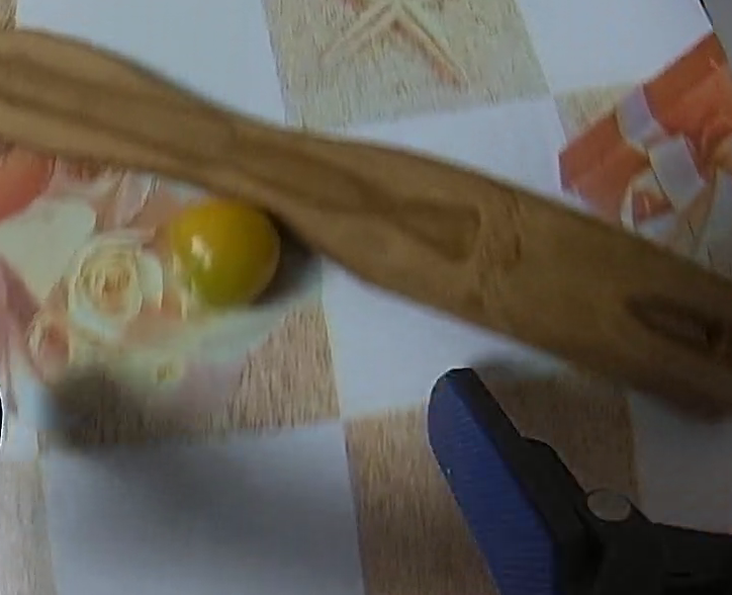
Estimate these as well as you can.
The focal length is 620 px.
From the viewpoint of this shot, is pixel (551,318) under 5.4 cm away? Nope
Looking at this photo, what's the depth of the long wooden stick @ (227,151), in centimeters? Its depth is about 12.4 cm.
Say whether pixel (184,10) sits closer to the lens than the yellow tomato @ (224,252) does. Nope
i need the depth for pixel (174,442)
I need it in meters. It's about 0.124 m away.
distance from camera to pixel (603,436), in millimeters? It's 134 mm away.
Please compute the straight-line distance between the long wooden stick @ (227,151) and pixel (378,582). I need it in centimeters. approx 9.7 cm
